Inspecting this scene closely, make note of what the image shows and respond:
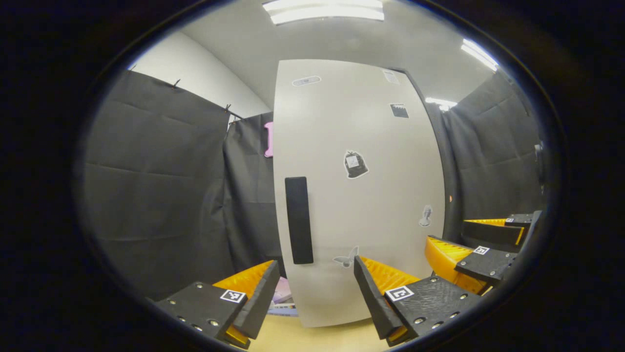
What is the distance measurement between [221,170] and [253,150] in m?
0.32

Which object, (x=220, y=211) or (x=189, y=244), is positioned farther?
(x=220, y=211)

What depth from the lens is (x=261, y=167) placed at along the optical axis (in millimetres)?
1048

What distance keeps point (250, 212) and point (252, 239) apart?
220mm

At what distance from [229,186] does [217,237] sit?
0.44m

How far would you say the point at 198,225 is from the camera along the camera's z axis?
0.79m

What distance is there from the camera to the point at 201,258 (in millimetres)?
717

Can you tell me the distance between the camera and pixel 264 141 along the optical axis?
1.09 meters

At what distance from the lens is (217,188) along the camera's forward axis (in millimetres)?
1000

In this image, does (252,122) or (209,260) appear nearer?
(209,260)

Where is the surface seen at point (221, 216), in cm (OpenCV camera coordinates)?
(-66.2, 32.2, 98.6)

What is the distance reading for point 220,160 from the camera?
109.4cm

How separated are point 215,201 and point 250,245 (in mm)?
433

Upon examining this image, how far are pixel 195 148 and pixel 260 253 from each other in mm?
958

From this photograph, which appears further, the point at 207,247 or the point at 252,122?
the point at 252,122

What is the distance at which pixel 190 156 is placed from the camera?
0.83 meters

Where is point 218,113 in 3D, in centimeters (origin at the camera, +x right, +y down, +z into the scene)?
(-81.6, -64.7, 108.3)

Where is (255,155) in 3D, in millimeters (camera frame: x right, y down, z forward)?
(-407, -186, 1072)

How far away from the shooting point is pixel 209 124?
989mm

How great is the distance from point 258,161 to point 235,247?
0.75 metres

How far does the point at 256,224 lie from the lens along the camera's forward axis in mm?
974
